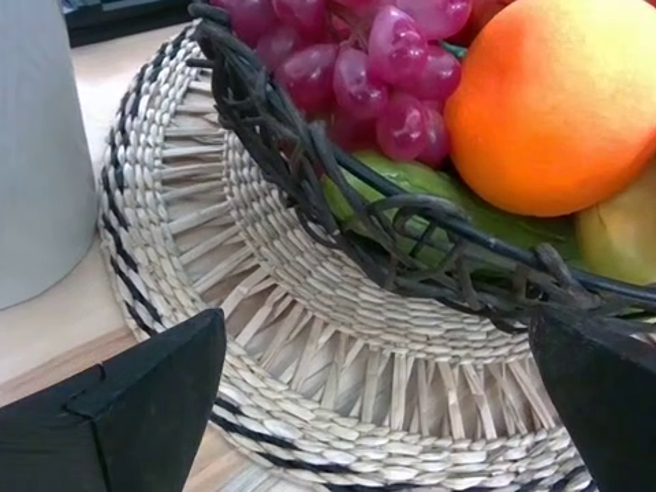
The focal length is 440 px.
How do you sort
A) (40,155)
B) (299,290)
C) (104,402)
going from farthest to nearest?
(299,290) > (40,155) > (104,402)

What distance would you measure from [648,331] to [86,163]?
0.232 meters

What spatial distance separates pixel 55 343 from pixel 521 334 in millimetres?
219

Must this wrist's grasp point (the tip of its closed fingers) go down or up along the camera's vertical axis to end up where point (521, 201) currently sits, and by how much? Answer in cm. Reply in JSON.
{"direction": "up", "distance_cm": 3.6}

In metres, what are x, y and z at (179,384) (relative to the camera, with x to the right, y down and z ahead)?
(-0.027, 0.026, 0.082)

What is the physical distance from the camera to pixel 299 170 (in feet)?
0.500

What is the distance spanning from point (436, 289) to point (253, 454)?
0.327 ft

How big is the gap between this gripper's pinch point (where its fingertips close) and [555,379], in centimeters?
4.1

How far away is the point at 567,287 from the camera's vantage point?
0.129 meters

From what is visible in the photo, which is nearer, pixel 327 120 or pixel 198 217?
pixel 327 120

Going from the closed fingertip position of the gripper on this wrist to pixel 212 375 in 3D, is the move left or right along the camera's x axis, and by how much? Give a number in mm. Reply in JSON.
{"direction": "left", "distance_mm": 38}

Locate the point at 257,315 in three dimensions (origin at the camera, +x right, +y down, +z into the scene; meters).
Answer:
(-0.033, 0.033, 0.211)

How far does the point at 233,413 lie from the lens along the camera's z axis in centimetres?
18.4

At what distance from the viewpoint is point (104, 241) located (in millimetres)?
215

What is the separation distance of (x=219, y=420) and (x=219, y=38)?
0.146m

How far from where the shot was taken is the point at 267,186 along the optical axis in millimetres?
246

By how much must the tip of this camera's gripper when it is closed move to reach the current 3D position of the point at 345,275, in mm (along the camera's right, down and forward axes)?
(-4, -5, 118)

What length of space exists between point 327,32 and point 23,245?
0.147 metres

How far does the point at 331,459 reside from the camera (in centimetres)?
18.0

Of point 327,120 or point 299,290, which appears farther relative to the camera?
point 299,290

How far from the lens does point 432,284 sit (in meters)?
0.160

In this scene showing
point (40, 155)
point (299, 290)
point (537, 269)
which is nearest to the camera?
point (537, 269)

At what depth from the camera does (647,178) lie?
15.3 centimetres

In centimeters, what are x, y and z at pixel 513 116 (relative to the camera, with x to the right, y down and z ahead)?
(6.0, -4.2, 14.3)

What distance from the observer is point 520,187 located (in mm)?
153

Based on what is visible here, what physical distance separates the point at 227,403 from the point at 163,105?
0.180 metres

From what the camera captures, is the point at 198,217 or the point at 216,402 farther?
the point at 198,217
